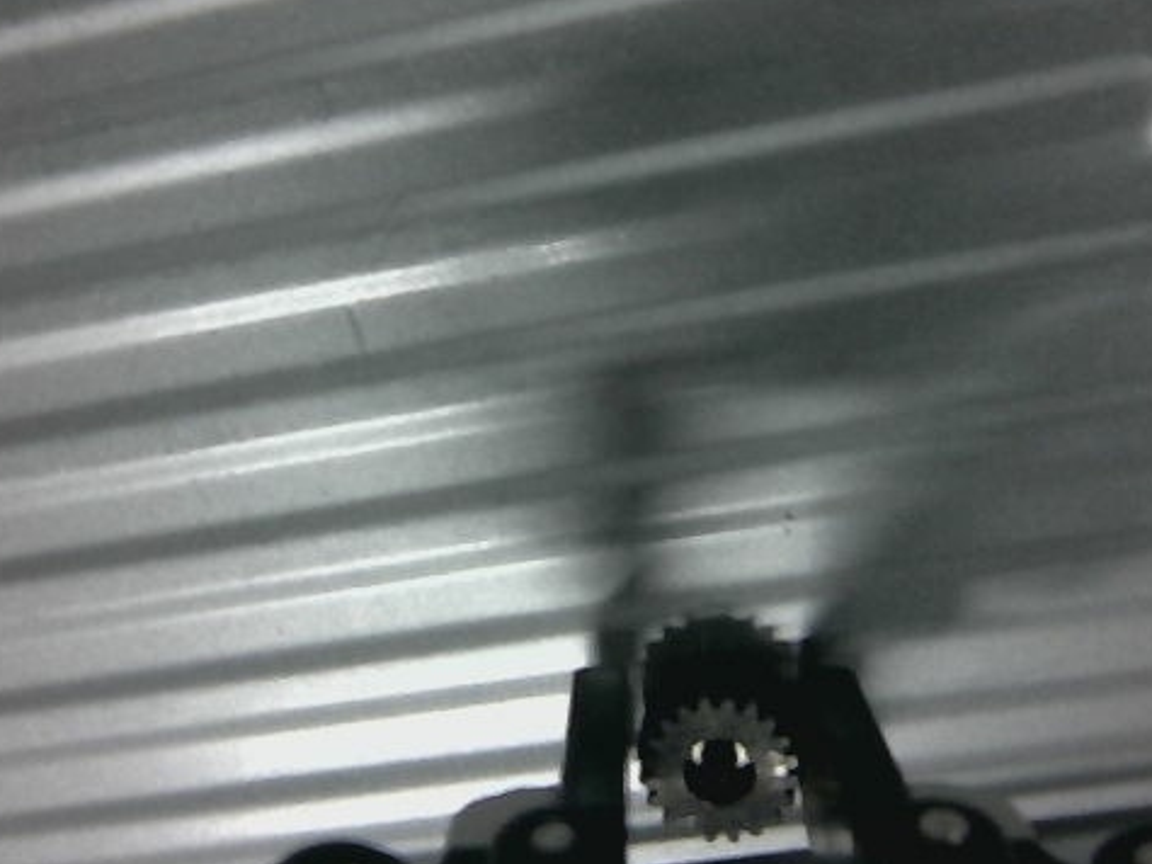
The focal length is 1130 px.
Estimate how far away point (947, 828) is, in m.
0.111
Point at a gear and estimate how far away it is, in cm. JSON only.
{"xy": [723, 777], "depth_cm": 14.7}
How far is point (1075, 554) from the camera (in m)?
0.150
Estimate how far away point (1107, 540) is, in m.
0.150
